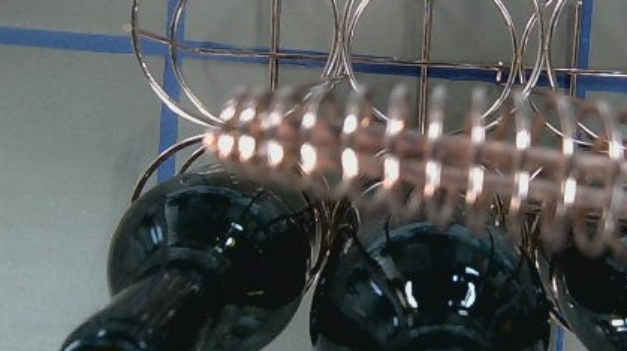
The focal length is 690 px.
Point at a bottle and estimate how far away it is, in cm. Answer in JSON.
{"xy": [211, 248], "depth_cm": 22.6}
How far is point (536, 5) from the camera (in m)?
0.398
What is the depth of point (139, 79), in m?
0.398
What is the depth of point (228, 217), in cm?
23.8
